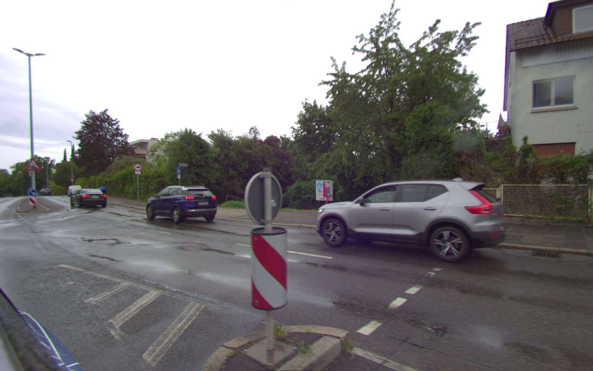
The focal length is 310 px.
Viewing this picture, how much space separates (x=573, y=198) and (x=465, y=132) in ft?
12.4

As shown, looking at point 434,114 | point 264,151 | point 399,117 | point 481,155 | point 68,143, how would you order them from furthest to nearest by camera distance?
1. point 68,143
2. point 264,151
3. point 399,117
4. point 434,114
5. point 481,155

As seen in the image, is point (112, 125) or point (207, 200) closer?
point (207, 200)

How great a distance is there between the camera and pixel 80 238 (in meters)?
9.57

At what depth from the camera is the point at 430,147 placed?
12394 millimetres

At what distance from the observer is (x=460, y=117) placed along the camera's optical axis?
17345 mm

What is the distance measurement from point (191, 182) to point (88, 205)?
761cm

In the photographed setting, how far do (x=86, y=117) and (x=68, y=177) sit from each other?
24165 millimetres

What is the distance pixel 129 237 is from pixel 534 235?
33.8 feet

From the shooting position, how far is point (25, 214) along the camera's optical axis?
18.5 metres

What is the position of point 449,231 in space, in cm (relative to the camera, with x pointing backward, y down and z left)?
(-602, 88, -309)

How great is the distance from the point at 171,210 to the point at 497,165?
42.5ft

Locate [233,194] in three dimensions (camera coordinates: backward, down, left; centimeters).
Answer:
(-2931, 96, 560)

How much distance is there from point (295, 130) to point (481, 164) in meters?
22.5

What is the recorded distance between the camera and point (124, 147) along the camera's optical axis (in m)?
57.7

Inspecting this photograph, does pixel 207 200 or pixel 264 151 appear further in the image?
pixel 264 151

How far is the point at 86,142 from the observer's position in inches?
2179

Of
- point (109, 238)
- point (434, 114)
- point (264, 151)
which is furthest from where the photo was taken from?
point (264, 151)

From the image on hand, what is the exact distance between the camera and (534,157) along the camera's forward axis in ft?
33.0

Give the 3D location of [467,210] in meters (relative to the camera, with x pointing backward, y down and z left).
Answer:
(-5.86, 0.47, -3.34)

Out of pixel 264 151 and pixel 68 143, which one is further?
pixel 68 143

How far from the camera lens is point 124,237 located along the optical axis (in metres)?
9.64

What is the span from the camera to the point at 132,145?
6975cm
